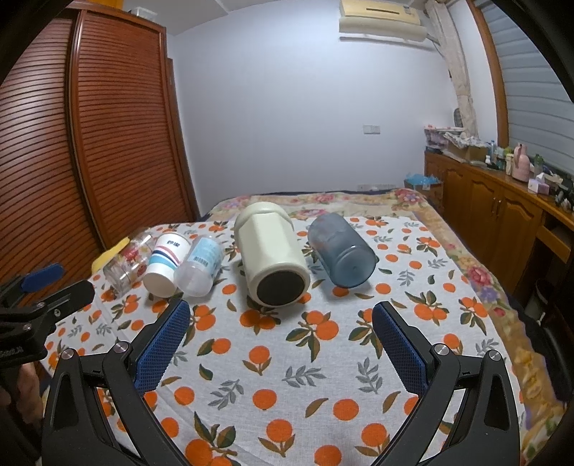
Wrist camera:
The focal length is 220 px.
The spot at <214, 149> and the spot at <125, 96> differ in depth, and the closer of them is the spot at <125, 96>.
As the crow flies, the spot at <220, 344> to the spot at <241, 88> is 223.9 cm.
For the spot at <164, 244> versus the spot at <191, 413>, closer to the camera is the spot at <191, 413>.
